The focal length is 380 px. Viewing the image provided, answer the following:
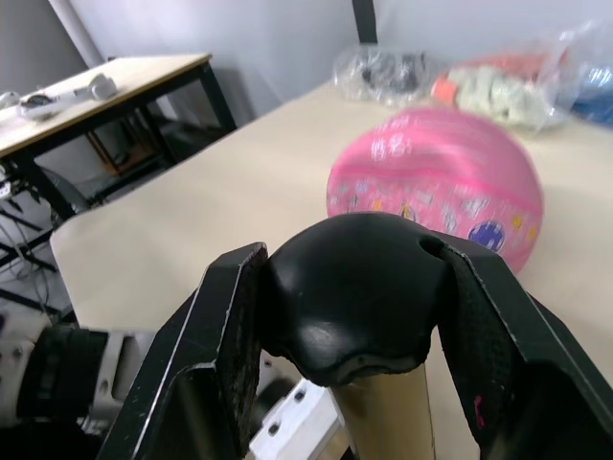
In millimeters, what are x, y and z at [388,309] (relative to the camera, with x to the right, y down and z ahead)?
(15, 16, 71)

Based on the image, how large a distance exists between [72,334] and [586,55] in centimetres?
66.0

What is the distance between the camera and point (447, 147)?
0.867 ft

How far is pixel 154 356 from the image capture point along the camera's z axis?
0.197 feet

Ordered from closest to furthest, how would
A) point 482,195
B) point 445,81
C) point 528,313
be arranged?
point 528,313 < point 482,195 < point 445,81

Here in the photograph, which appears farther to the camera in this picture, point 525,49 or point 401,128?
point 525,49

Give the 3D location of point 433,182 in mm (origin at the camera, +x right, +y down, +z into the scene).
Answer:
(87, -29, 264)

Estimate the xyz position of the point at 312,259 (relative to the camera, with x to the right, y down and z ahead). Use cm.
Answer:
(0.1, 0.7, 8.1)

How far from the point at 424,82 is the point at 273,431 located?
0.648 m

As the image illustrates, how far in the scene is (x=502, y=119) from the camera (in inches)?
20.50

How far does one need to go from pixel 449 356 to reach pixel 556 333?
0.026 metres

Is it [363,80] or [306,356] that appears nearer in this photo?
[306,356]

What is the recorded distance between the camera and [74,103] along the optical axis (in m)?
1.310

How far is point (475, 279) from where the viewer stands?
70 mm

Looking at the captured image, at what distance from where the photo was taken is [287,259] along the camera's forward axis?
8.5 cm

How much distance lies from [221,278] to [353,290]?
0.086 feet

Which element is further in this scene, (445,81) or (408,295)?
(445,81)

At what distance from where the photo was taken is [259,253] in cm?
9.1

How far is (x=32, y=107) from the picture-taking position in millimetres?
1260

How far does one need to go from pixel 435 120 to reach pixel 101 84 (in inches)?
53.48

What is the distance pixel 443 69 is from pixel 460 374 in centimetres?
72.9

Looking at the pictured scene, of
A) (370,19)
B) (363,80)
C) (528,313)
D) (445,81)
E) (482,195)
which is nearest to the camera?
(528,313)

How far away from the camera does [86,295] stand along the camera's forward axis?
1.711 feet
